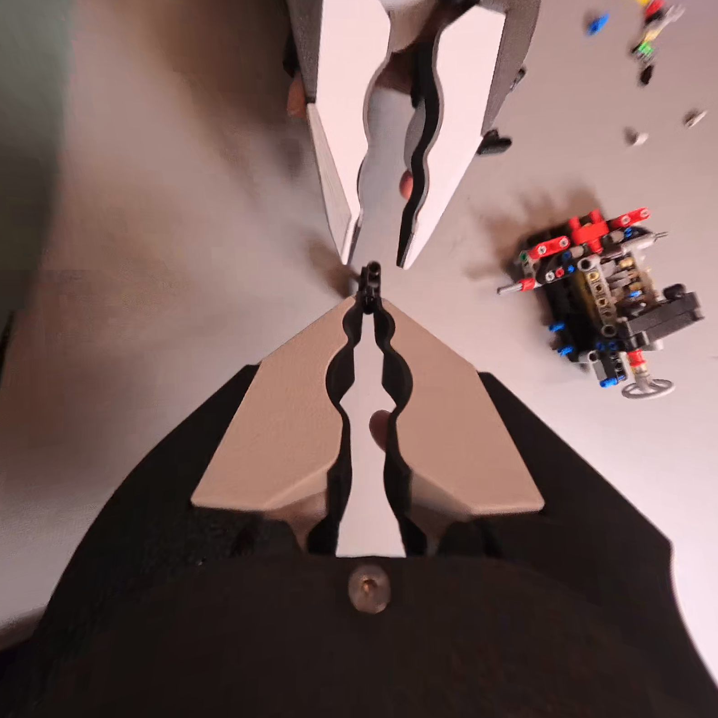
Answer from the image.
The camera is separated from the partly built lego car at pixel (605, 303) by 0.201 m.
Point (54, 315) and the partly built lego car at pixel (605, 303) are 0.292 m apart.
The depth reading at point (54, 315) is 0.186 m.
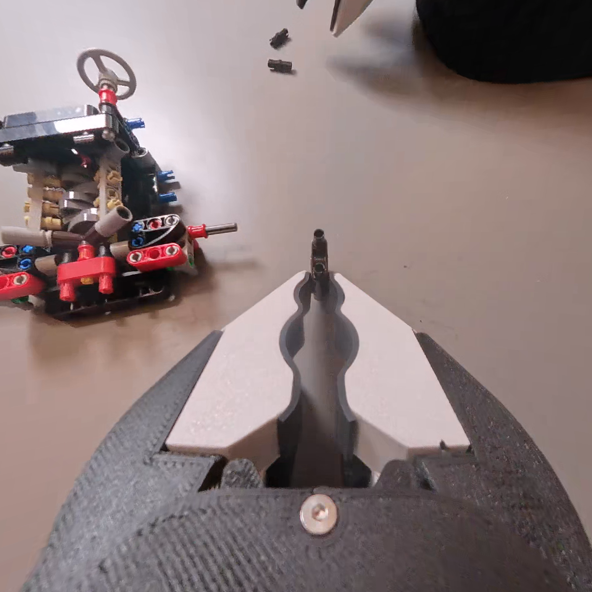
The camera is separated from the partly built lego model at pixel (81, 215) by 0.149 m.
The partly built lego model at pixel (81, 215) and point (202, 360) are 0.108 m apart.
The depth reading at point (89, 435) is 0.146 m.
